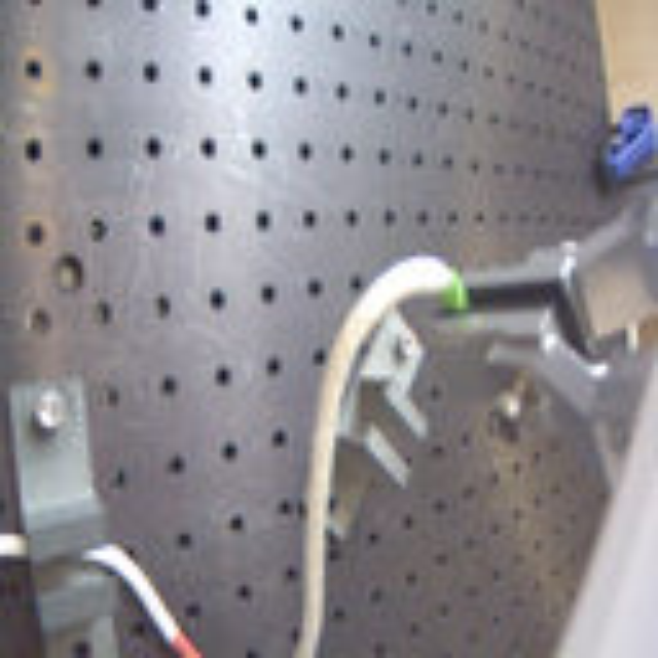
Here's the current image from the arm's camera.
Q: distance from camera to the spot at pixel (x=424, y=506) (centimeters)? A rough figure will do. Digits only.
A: 29
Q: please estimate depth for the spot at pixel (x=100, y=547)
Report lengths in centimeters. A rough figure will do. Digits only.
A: 18
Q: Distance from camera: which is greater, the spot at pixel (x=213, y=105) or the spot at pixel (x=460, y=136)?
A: spot at pixel (x=460, y=136)
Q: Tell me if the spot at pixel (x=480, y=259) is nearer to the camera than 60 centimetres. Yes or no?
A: yes
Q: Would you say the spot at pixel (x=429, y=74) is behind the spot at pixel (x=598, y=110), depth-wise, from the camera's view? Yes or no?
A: no
